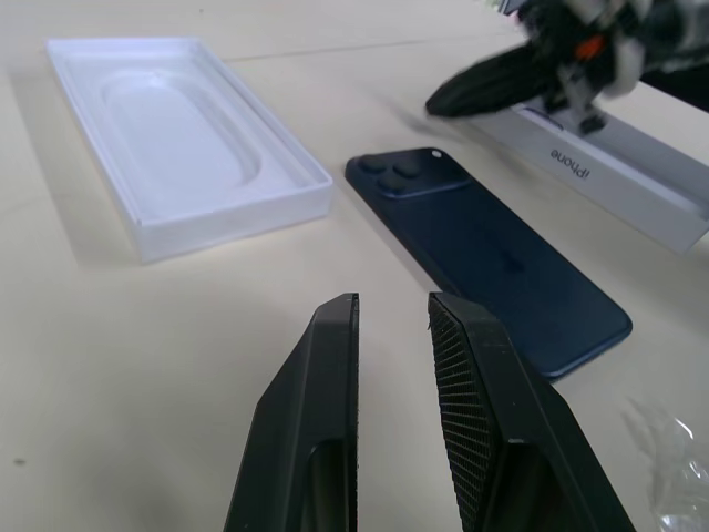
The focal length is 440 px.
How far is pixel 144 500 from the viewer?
11.6cm

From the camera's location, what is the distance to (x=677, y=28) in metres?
0.211

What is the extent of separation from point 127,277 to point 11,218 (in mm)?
59

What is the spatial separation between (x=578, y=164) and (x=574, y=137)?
1.00 inches

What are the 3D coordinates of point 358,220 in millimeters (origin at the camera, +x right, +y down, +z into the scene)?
(1, -25, 222)

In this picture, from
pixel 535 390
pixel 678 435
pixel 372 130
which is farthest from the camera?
pixel 372 130

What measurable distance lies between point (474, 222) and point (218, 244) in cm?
13.1

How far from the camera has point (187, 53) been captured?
306 millimetres

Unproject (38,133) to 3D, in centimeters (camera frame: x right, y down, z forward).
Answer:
(-16.0, -6.8, 21.6)

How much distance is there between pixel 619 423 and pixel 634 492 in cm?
2.7

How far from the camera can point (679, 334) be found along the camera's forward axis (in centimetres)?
21.5

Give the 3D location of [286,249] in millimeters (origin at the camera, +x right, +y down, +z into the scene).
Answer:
(-31, -8, 196)

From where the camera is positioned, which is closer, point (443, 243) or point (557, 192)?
point (443, 243)

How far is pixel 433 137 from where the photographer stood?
304mm

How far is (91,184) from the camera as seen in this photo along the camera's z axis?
0.198 metres

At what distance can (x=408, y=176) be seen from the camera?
243 mm

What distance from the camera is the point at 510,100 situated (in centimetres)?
27.5

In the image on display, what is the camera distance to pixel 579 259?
0.800ft

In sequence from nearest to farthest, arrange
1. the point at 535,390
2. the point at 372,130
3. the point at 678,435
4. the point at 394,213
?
the point at 535,390, the point at 678,435, the point at 394,213, the point at 372,130

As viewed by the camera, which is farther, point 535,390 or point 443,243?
point 443,243

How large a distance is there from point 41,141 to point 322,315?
21.1 cm

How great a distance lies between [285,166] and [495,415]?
7.83 inches

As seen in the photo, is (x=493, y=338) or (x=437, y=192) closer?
(x=493, y=338)
